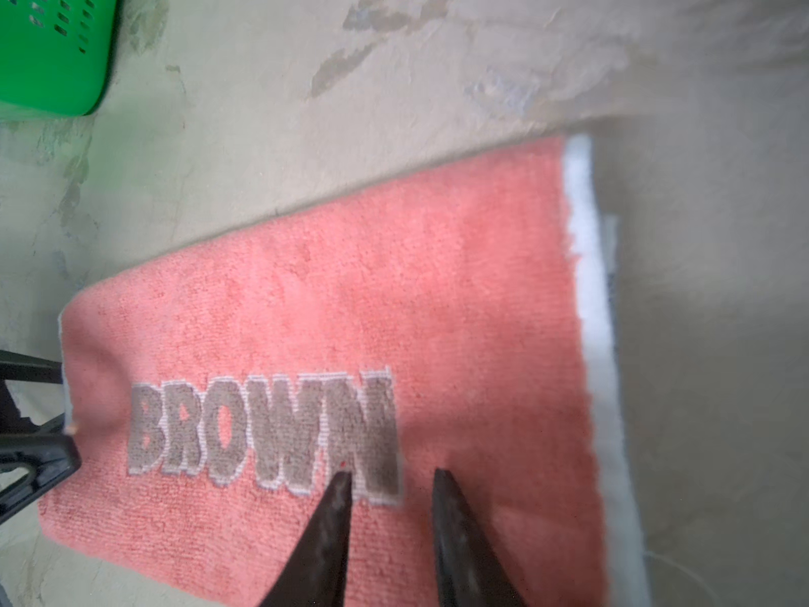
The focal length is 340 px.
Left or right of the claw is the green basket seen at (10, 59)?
left
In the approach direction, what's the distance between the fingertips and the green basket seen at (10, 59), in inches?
7.2 inches
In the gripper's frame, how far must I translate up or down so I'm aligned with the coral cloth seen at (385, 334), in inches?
1.2 inches up
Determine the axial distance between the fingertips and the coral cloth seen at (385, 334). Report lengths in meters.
0.028 meters
